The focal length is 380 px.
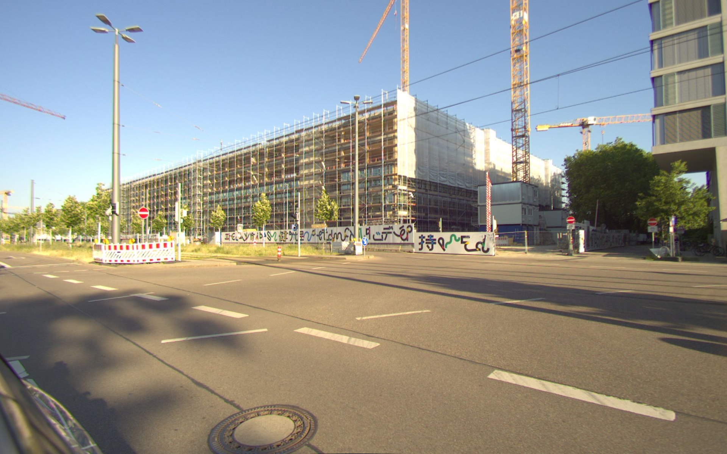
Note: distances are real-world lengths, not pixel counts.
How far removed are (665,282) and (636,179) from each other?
80364 mm

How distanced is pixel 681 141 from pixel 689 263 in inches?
449

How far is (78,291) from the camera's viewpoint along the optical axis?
10.0 m

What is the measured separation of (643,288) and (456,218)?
56.1 m

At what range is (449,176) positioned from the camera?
6285 centimetres

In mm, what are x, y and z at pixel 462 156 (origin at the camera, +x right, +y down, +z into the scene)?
(18269, -11780, 66310)

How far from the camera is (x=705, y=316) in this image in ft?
20.1

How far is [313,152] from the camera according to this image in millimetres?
65267

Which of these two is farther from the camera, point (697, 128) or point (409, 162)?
point (409, 162)

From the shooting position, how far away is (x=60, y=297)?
9190mm

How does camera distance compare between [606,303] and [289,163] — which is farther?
[289,163]

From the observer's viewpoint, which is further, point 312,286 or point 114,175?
point 114,175

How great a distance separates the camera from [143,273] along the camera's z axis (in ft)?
49.1

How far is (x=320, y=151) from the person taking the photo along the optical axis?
65255 millimetres

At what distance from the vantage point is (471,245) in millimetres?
34604

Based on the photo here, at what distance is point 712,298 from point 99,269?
21931 mm

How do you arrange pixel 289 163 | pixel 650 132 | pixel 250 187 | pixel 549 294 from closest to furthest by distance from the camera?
1. pixel 549 294
2. pixel 650 132
3. pixel 289 163
4. pixel 250 187

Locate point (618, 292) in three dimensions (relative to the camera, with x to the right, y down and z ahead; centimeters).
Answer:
(598, 150, 868)

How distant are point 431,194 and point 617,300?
5218cm

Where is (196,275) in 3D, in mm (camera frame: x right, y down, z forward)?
(-5837, 1766, 13675)

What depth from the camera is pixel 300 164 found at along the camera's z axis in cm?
6903

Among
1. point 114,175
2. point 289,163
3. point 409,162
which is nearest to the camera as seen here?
point 114,175

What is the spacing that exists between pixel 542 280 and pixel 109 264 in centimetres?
2046
